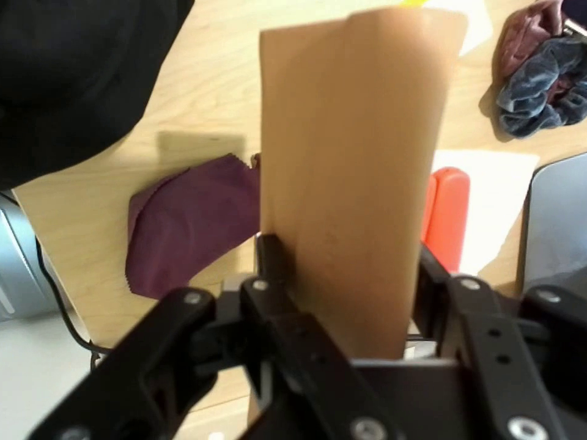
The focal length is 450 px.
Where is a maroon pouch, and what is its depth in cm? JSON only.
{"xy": [195, 212], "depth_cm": 34.8}
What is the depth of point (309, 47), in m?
0.120
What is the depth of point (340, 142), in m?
0.120
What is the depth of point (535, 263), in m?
0.501
